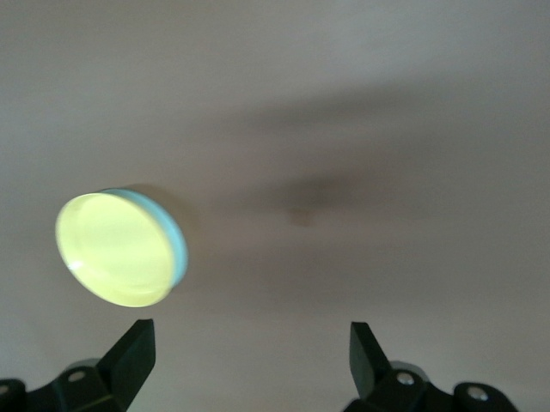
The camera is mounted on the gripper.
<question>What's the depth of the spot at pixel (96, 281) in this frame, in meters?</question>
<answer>0.514 m.</answer>
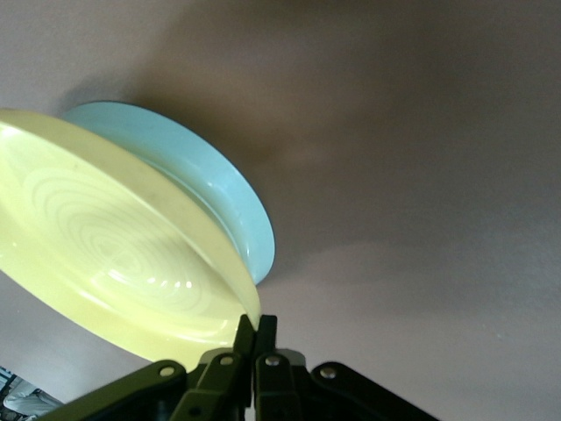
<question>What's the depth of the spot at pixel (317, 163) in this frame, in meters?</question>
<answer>0.181 m.</answer>
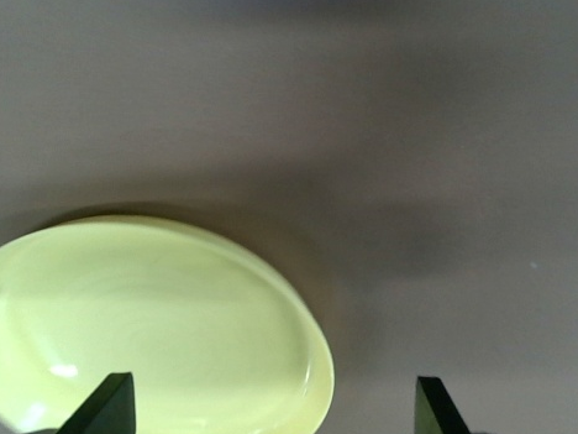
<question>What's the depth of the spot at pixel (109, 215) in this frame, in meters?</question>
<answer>0.212 m.</answer>
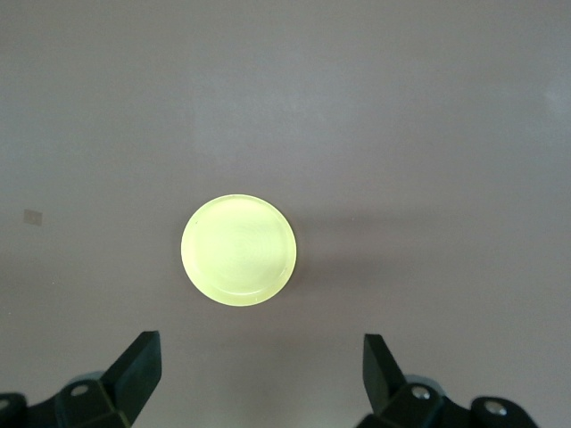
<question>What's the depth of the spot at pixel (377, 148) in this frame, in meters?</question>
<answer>0.545 m.</answer>
